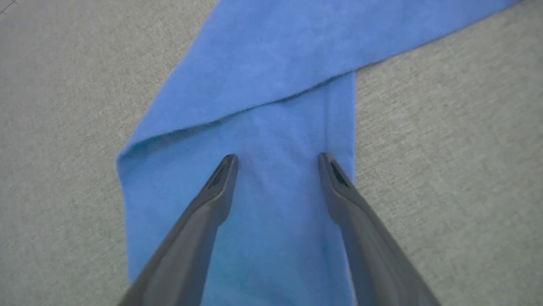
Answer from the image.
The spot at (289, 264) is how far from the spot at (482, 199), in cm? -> Straight line: 9.3 centimeters.
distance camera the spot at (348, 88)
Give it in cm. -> 10.2 centimeters or so.
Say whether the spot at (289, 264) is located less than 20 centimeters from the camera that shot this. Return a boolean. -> true
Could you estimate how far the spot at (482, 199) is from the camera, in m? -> About 0.088 meters from the camera.
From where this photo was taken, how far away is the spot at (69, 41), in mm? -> About 155 millimeters.
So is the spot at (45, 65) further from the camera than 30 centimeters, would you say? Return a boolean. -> false
